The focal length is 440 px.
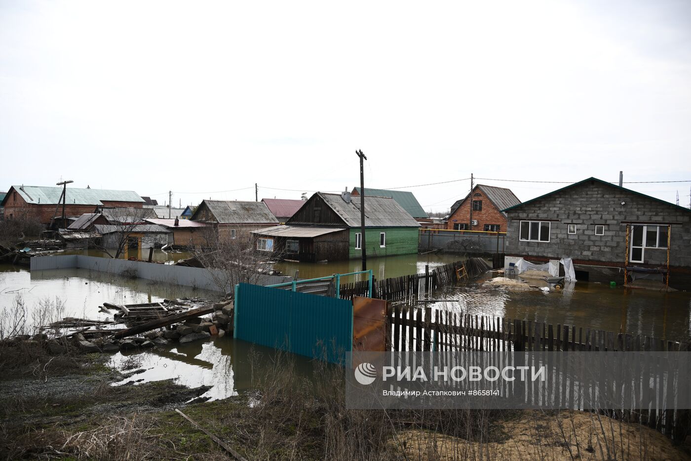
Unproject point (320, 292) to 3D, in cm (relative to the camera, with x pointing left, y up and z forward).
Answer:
(80, -196, 1377)

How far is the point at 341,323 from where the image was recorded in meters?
9.57

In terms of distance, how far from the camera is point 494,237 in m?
39.5

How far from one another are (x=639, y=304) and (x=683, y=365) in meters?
14.8

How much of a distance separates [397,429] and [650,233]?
921 inches

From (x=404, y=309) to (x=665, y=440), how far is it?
449 cm

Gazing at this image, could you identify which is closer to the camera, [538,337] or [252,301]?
[538,337]

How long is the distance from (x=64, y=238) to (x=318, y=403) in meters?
44.6

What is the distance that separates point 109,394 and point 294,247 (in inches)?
1039

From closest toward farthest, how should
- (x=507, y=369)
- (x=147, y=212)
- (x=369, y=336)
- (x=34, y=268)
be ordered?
(x=507, y=369) < (x=369, y=336) < (x=34, y=268) < (x=147, y=212)

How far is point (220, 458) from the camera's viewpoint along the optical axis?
5.04 metres

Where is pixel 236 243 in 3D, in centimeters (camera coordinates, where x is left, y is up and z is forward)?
(488, -60, 1955)

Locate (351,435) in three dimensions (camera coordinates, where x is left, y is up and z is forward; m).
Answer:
(-0.08, -2.50, 5.34)

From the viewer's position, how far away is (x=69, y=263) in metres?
26.5

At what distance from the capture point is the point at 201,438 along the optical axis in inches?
231

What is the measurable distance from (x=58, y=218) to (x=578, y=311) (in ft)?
199

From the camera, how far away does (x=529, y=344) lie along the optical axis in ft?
24.8

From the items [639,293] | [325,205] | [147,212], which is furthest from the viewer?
[147,212]

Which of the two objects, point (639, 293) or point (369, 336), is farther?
point (639, 293)

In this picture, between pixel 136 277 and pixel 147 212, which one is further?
pixel 147 212

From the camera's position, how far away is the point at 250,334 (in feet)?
38.5

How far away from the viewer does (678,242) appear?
22.3 meters

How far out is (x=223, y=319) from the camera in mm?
12859
